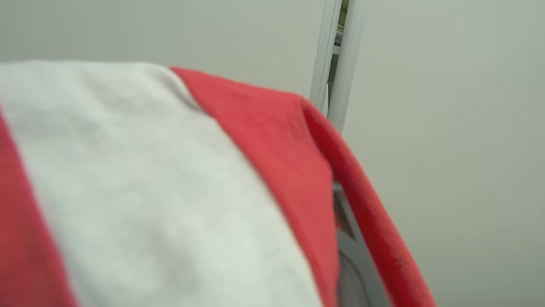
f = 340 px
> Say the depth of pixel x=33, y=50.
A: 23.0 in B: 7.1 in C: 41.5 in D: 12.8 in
A
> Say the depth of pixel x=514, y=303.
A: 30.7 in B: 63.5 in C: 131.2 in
A
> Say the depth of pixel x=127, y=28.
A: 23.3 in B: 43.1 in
A
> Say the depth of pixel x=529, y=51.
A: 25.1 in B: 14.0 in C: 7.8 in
A
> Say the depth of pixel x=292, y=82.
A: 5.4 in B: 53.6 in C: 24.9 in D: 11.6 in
C
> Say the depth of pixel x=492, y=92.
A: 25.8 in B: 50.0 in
A
